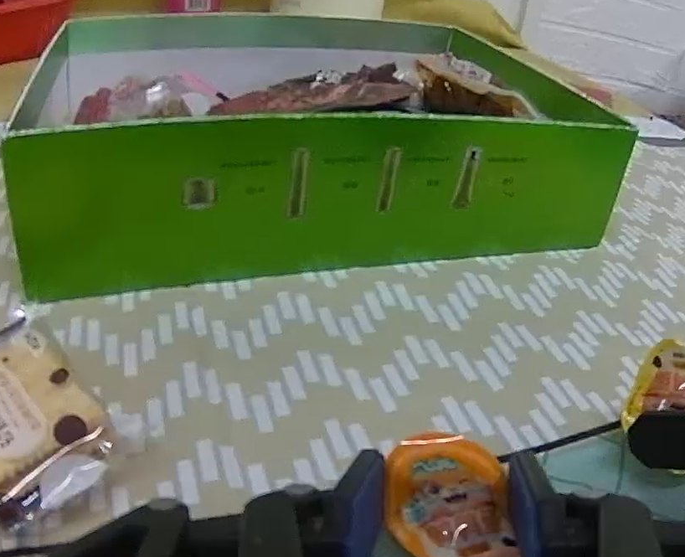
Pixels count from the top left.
The depth of the point at (532,255) is 296 mm.
The point at (300,277) and the point at (319,42) are 224 mm apart.
Between the point at (422,523) and the point at (300,277), the greater distance from the camera belongs to the point at (300,277).
The z-distance from the camera to the point at (625,41) is 913 mm.
The point at (641,159) is at a depth of 456 mm.
The point at (319,42) lies at roughly 414 mm from the camera.
The camera sees the point at (163,18) at a depth of 372 mm.
